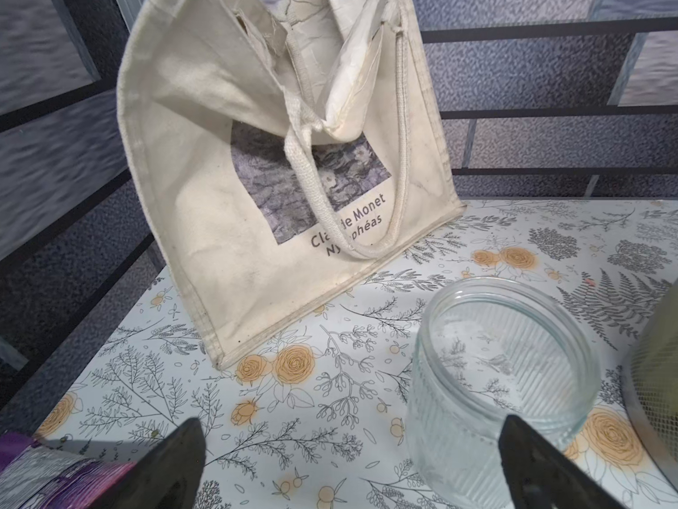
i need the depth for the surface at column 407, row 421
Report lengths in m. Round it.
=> 0.24
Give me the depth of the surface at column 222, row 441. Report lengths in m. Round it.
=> 0.24
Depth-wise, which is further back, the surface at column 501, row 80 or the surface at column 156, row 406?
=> surface at column 501, row 80
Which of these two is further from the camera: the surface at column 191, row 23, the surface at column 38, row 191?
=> surface at column 38, row 191
